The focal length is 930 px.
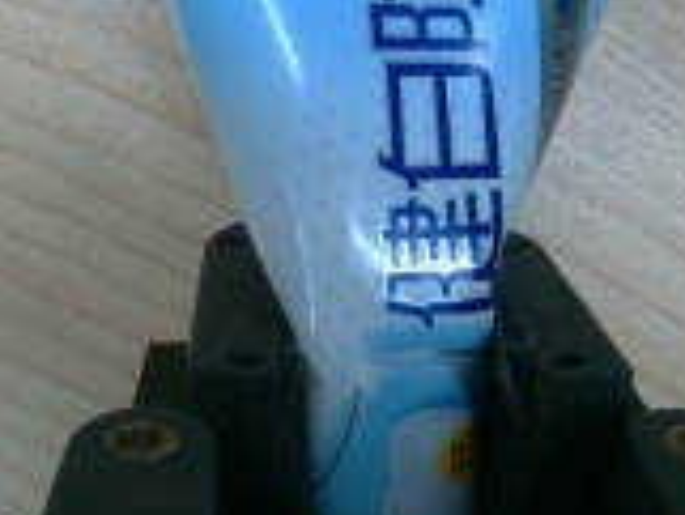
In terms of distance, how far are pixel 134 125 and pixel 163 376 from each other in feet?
0.181

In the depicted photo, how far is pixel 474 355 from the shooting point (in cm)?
8.2

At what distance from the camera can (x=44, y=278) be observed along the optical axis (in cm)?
13.0

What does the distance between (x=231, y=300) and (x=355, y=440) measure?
17mm

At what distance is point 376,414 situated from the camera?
0.266 feet

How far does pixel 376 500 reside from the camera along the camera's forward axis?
8.3 centimetres

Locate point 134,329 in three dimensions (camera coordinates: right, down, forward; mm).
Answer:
(-30, 10, 133)

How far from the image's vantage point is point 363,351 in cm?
8.0

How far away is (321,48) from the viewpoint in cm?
7.2

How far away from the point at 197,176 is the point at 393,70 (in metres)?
0.063

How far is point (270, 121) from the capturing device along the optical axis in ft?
0.243

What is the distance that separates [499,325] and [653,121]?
0.067 m

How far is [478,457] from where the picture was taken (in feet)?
0.280

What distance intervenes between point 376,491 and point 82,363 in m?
0.065

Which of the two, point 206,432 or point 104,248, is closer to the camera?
point 206,432

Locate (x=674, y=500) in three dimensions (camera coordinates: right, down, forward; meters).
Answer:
(0.023, 0.017, 0.066)

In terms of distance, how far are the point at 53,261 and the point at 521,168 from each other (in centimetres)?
7.7

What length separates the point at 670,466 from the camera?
7.0cm

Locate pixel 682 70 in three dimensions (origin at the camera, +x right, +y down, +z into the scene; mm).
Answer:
(49, -27, 137)
